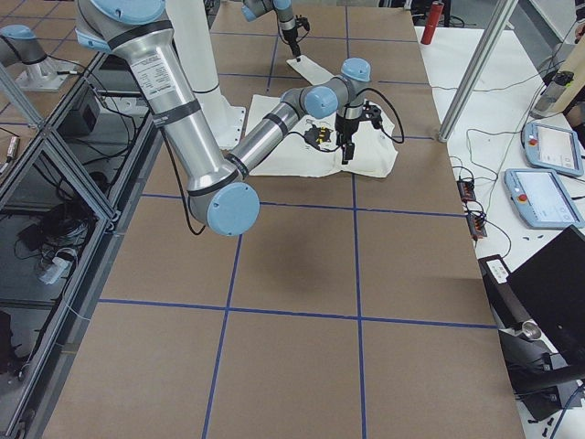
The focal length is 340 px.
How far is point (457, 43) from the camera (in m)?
2.089
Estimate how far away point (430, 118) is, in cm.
152.3
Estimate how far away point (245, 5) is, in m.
1.622
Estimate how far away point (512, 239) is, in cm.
127.7
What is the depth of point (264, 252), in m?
1.132
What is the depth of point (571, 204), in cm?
134.8
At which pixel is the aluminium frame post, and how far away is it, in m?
(502, 15), 1.021 m
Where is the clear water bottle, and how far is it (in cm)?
(552, 91), 162.8 cm
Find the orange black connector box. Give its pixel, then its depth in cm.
(467, 191), 137.7 cm
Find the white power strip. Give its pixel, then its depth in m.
(52, 275), 1.843 m
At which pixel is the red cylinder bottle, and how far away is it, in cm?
(435, 13), 194.4 cm
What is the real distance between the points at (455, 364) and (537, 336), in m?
0.335
